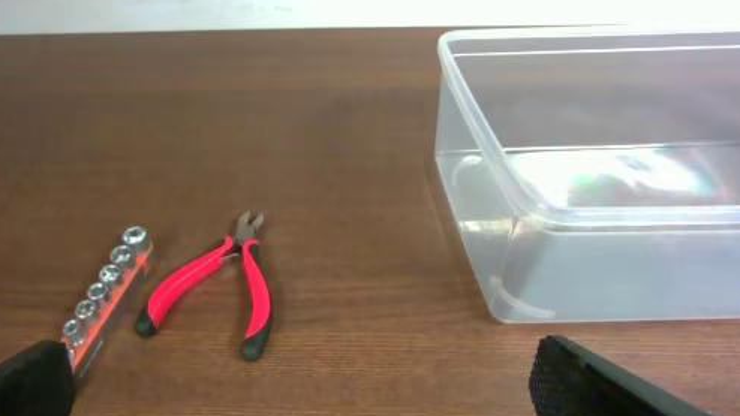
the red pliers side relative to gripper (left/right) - Left.
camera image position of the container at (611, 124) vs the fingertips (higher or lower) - Higher.
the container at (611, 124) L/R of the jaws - Right.
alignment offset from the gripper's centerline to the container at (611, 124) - Right: 23.9 cm and down: 4.6 cm.
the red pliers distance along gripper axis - 19.7 cm.
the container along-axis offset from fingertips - 29.2 cm.
